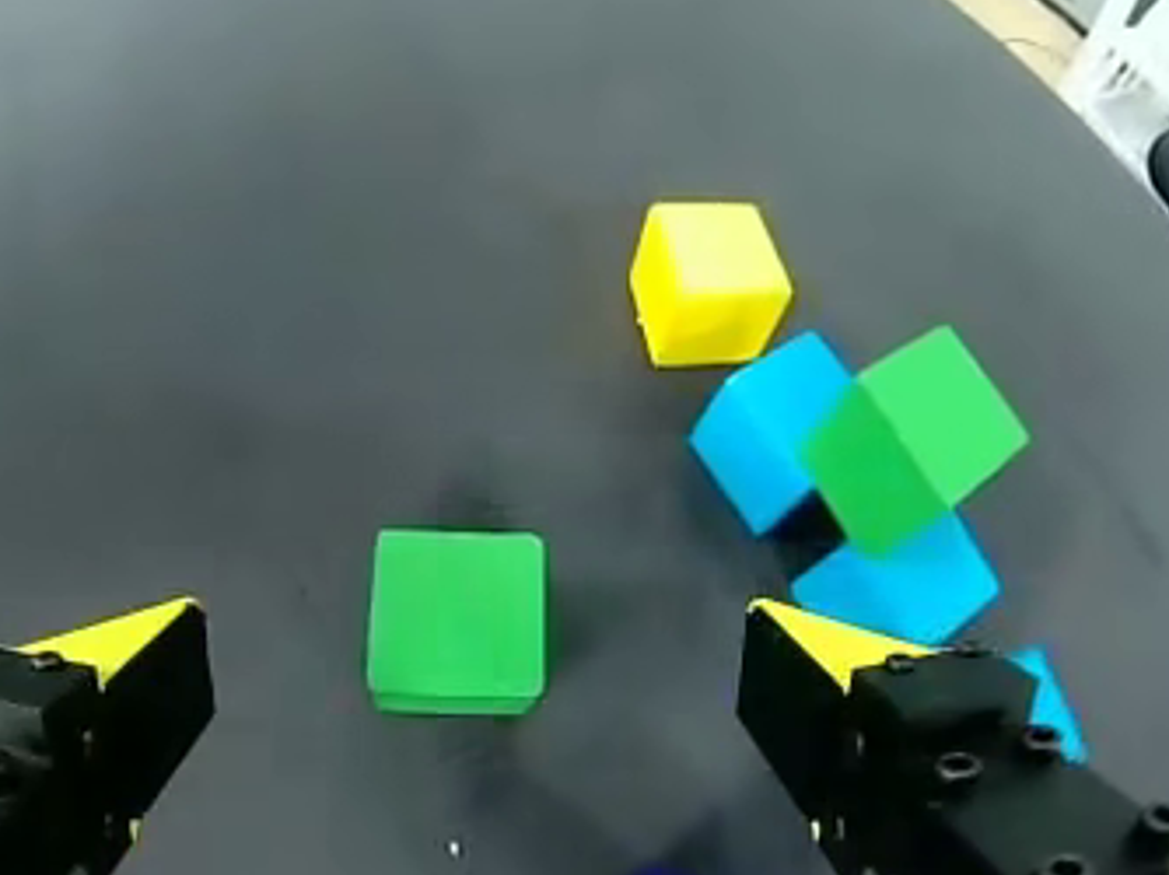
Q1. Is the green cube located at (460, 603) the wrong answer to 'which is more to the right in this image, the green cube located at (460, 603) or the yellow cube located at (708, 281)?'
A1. Yes.

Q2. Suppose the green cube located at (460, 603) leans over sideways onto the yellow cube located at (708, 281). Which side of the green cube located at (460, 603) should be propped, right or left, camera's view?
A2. Right.

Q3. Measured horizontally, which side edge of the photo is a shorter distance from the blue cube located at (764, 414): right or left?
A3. Right.

